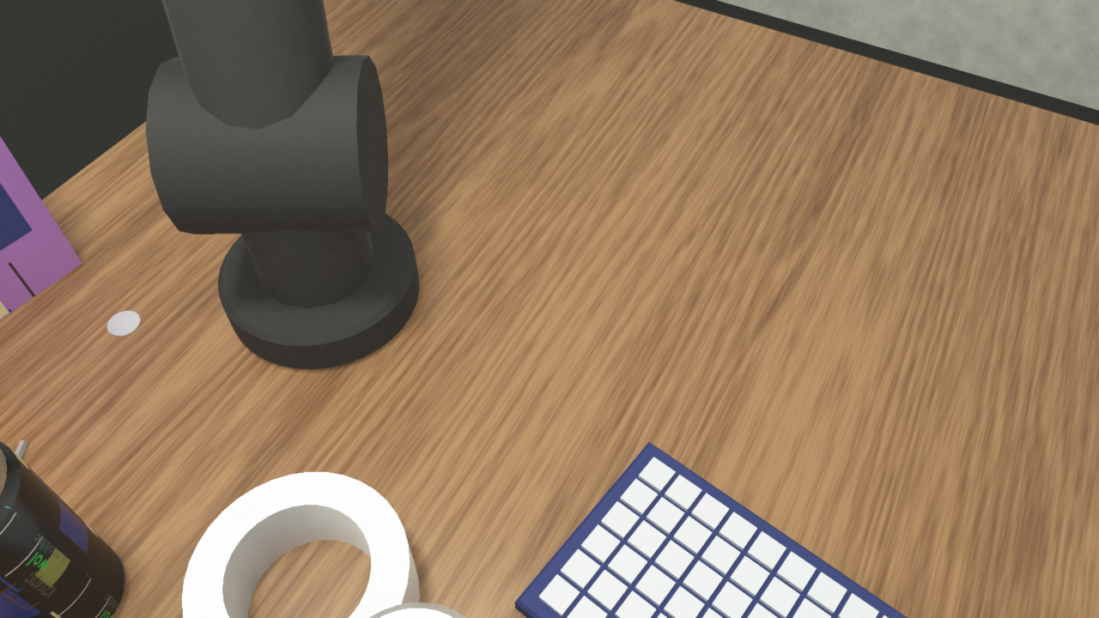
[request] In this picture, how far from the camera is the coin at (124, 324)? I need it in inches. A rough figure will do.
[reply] The coin at (124, 324) is at a depth of 23 in.
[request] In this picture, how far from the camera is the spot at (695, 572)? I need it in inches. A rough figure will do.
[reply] The spot at (695, 572) is at a depth of 18 in.
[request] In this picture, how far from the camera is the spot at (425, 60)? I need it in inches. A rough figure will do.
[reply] The spot at (425, 60) is at a depth of 31 in.
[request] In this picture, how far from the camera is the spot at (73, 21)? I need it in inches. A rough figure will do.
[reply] The spot at (73, 21) is at a depth of 91 in.
